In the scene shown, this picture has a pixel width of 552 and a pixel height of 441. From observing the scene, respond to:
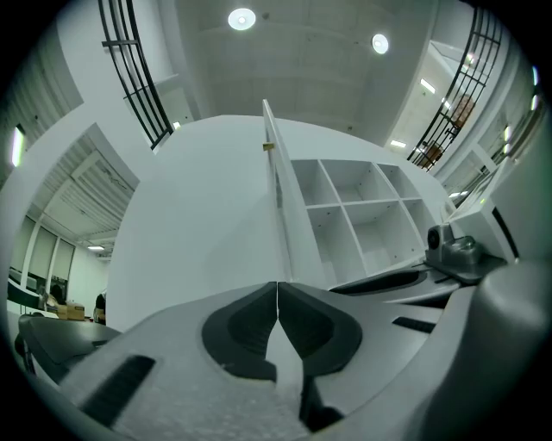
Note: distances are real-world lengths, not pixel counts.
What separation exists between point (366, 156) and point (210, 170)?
159.2 centimetres

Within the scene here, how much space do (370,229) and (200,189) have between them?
120.5 centimetres

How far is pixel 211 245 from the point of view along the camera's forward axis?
665 mm

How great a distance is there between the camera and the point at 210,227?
0.718 meters

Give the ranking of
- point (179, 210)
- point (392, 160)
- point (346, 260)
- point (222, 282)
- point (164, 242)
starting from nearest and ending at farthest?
1. point (346, 260)
2. point (222, 282)
3. point (164, 242)
4. point (179, 210)
5. point (392, 160)

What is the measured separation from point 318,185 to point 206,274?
30.29 inches

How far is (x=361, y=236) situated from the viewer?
0.711 meters

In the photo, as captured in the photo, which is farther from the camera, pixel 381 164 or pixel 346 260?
pixel 381 164

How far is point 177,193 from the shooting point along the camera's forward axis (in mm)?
853

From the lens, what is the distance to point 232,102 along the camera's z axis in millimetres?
3065

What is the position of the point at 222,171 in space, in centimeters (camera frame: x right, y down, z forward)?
(-43.1, -37.7, 95.9)

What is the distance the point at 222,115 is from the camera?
1.715m

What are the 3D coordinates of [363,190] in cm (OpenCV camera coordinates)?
(63.3, -20.5, 83.1)

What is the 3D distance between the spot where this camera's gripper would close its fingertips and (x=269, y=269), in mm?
543

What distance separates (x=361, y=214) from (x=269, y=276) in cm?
58.6

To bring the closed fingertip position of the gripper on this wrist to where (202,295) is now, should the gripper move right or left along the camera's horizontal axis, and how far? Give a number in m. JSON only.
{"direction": "left", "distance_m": 0.374}

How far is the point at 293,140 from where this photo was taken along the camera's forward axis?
122.7 centimetres

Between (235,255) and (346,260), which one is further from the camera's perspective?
(235,255)

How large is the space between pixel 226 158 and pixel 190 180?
36.1cm

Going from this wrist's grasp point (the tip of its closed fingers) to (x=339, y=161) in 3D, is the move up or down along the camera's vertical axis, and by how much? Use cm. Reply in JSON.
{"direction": "up", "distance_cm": 40.0}

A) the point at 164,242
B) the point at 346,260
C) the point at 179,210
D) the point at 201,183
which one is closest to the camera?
the point at 346,260

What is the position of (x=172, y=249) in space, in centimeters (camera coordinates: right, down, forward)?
(-62.1, 18.2, 64.4)

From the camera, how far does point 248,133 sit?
130.3 cm

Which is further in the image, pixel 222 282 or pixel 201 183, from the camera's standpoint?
pixel 201 183

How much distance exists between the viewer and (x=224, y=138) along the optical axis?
125.6 cm

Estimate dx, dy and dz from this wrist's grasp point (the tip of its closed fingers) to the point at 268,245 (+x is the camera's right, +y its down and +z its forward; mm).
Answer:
(-48, 85, 566)

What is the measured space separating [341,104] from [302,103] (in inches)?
53.01
